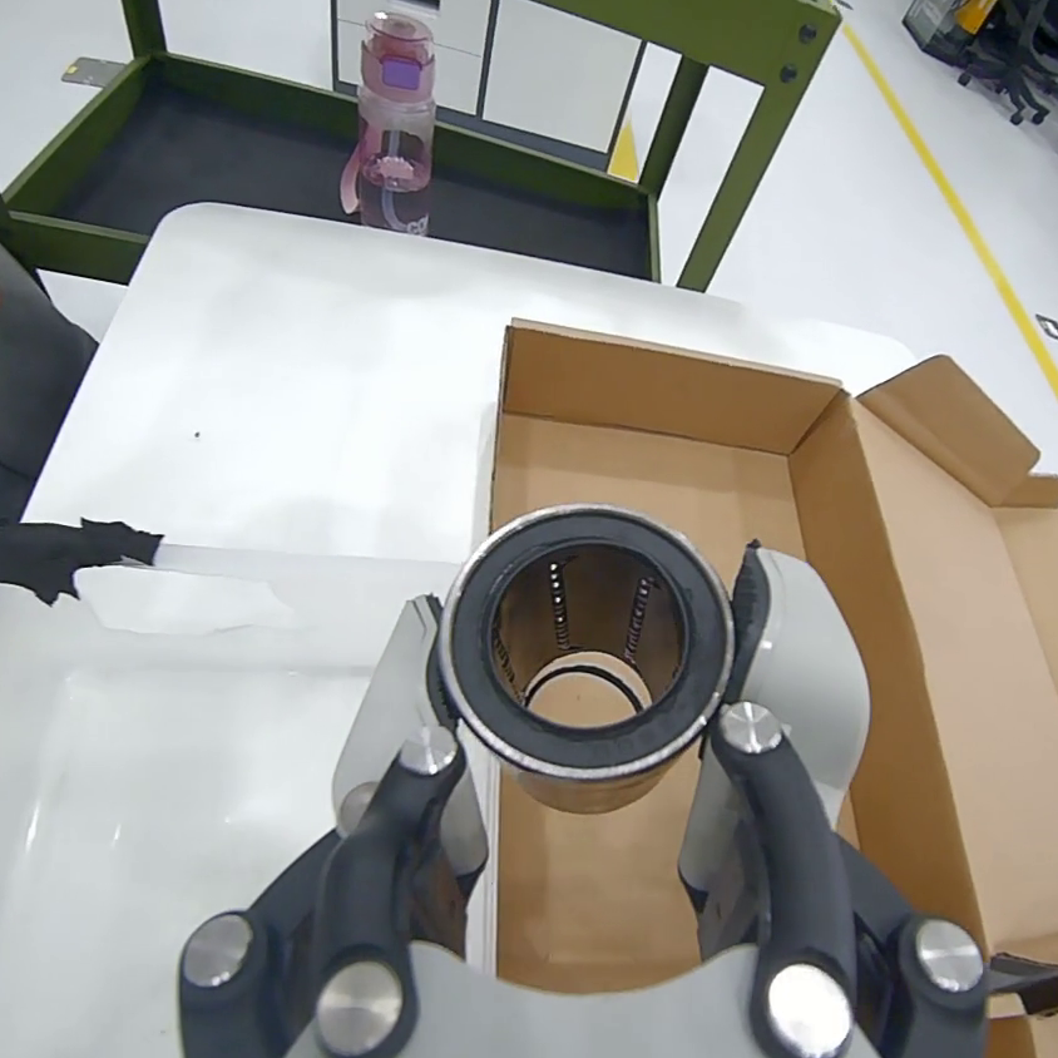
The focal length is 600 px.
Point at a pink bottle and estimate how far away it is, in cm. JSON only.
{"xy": [389, 168], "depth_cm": 62.0}
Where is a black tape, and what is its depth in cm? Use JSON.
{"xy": [38, 559], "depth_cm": 19.5}
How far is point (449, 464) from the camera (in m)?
0.361
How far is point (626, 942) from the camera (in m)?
0.270
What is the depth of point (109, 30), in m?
1.415
